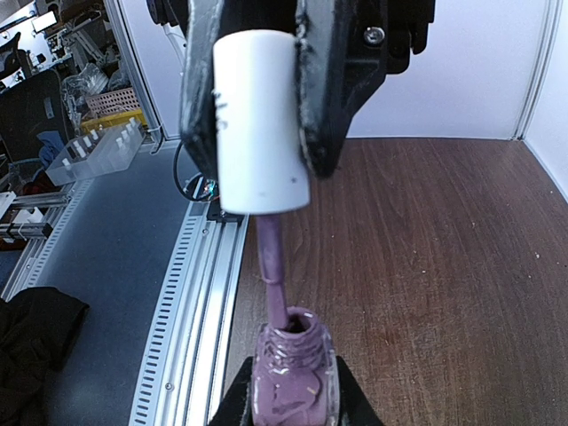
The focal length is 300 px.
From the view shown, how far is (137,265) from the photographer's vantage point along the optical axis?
1.603 ft

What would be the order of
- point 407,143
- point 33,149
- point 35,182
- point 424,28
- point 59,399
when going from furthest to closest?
point 33,149 > point 35,182 > point 407,143 > point 59,399 > point 424,28

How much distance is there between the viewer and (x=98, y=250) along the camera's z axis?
20.56 inches

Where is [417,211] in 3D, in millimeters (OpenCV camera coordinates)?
(234, 1, 512)

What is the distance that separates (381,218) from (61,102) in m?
1.31

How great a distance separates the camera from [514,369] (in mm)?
295

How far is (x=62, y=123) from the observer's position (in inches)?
40.08

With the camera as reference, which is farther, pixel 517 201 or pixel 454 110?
pixel 454 110

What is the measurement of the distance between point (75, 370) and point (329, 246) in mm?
471

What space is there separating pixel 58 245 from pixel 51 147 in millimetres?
813

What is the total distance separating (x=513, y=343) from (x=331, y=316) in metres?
0.28

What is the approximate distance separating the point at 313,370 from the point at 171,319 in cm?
41.6

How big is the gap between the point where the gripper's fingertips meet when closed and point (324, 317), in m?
0.33

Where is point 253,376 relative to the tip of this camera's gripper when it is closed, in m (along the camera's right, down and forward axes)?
(-0.010, -0.015, -0.028)

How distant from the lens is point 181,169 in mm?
670

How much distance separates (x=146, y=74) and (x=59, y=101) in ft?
2.38

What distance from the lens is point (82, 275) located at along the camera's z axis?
0.48 meters

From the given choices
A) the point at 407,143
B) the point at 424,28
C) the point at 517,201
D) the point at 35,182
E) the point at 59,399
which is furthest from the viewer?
the point at 35,182

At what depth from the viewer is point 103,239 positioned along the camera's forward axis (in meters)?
0.54

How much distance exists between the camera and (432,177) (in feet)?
1.87

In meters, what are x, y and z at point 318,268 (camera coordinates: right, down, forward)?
(0.046, 0.088, 0.457)

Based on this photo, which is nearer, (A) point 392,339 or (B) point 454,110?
(A) point 392,339

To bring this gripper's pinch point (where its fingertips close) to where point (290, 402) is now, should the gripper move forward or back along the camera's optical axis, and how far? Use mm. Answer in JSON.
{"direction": "back", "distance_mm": 35}

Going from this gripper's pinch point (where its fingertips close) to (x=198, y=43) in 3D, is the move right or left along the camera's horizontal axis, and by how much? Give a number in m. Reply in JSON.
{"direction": "left", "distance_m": 0.019}

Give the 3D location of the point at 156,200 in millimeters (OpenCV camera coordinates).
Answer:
(-283, -24, 606)

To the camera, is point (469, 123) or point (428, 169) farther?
point (469, 123)

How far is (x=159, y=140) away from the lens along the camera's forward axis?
75.8cm
